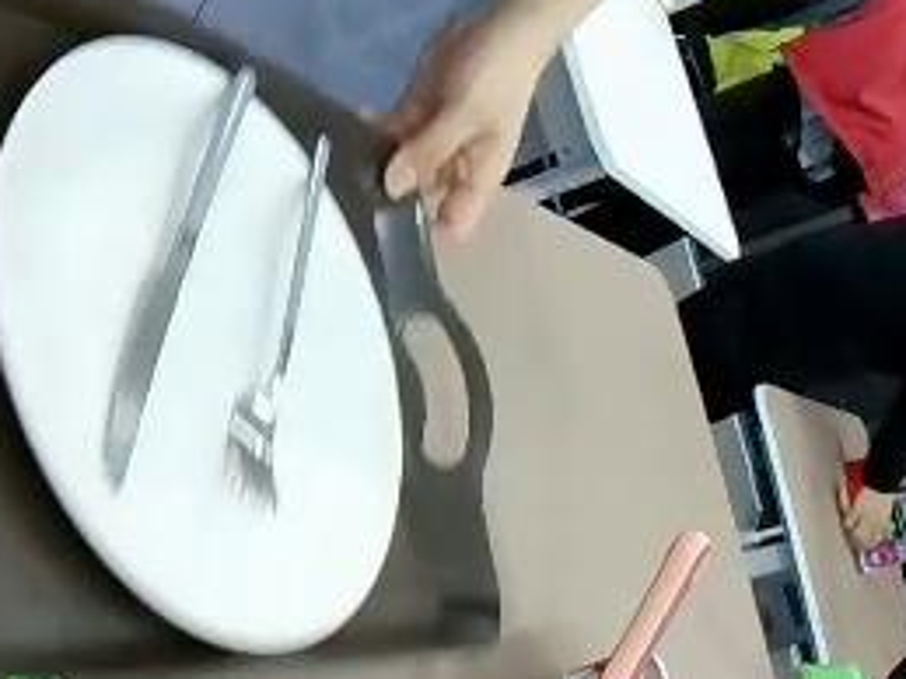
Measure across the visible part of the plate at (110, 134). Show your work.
Physical size ≈ 26.1 cm
Opposite edges: (89, 48), (299, 649)
Size in pixels = sqrt((299 - 89)^2 + (649 - 48)^2) = 637 px
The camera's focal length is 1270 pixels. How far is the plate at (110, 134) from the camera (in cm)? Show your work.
Depth = focal length * physical size / size in pixels = 1270 * 26.1 / 637 = 52.0 cm
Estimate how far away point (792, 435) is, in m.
2.283
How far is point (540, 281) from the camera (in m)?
0.943
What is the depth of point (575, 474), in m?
0.891
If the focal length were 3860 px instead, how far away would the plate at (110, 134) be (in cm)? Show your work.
Depth = focal length * physical size / size in pixels = 3860 * 26.1 / 637 = 158.2 cm
